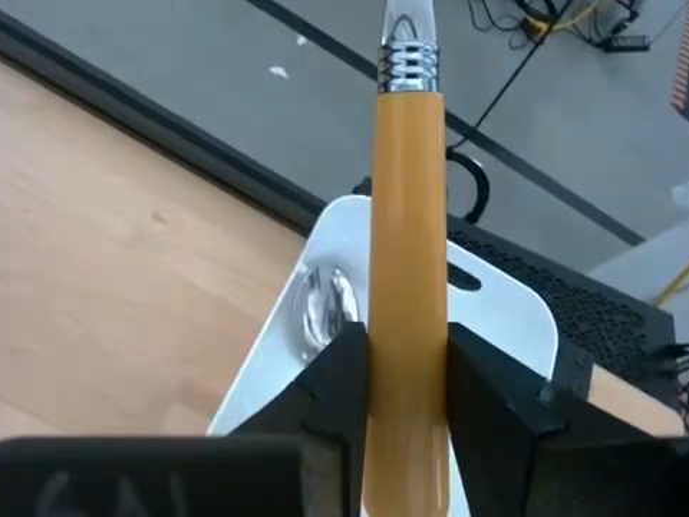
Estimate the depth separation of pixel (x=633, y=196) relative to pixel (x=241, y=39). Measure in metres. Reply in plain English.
The extra depth of pixel (x=633, y=196) over pixel (x=241, y=39) is 0.565 m.

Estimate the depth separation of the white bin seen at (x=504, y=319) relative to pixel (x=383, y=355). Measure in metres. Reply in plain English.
The extra depth of the white bin seen at (x=504, y=319) over pixel (x=383, y=355) is 0.169 m.

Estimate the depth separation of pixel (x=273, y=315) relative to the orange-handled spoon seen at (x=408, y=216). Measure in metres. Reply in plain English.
The extra depth of pixel (x=273, y=315) over the orange-handled spoon seen at (x=408, y=216) is 0.131 m.

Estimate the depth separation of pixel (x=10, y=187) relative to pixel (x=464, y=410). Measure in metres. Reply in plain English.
The extra depth of pixel (x=10, y=187) over pixel (x=464, y=410) is 0.176 m.

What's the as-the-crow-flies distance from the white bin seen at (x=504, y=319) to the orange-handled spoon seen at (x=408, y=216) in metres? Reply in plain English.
From the white bin seen at (x=504, y=319) to the orange-handled spoon seen at (x=408, y=216) it is 0.192 m.

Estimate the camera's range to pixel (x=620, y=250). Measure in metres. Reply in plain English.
The estimated depth of pixel (x=620, y=250) from the camera is 1.738 m.

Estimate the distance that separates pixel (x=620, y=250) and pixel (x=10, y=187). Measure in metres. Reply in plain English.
The actual distance between pixel (x=620, y=250) and pixel (x=10, y=187) is close to 1.930 m.

